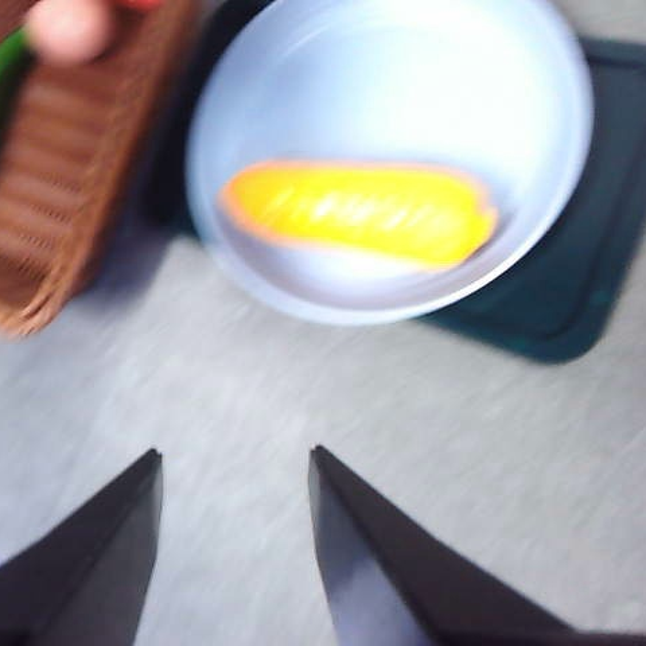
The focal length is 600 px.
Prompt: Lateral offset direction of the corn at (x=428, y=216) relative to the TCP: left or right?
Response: right

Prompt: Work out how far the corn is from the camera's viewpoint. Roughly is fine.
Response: roughly 0.28 m

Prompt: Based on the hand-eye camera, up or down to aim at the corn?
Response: up

